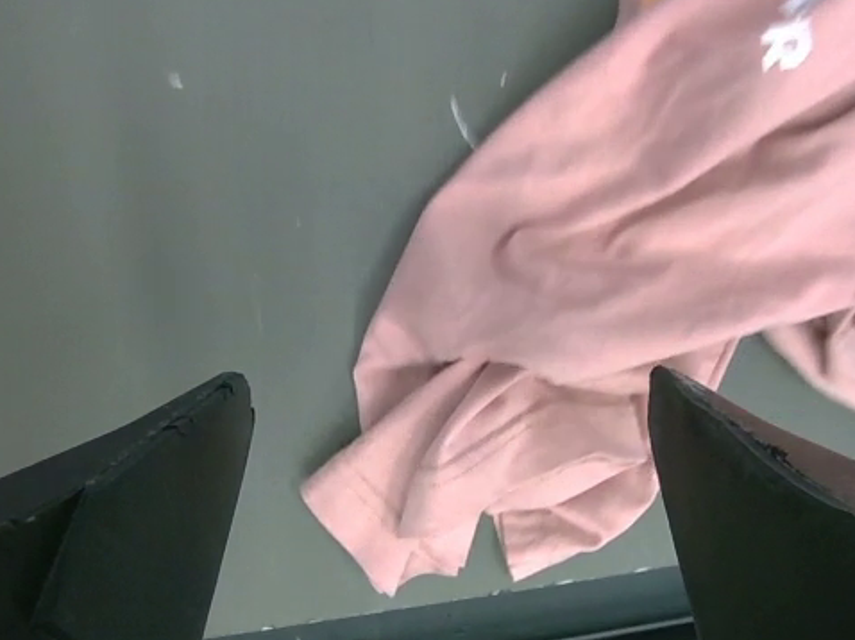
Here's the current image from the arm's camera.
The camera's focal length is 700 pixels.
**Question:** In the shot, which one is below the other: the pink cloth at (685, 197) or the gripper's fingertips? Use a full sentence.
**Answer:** In the shot, the gripper's fingertips are below the pink cloth at (685, 197).

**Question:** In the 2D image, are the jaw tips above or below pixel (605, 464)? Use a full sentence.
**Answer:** In the 2D image, the jaw tips are above pixel (605, 464).

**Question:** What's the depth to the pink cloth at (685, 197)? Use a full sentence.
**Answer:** The estimated depth of the pink cloth from the camera is 0.281 m.

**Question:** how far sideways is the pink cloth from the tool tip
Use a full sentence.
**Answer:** Seen from the wrist camera, the pink cloth is offset from the fingertips by 0.096 m to the right.

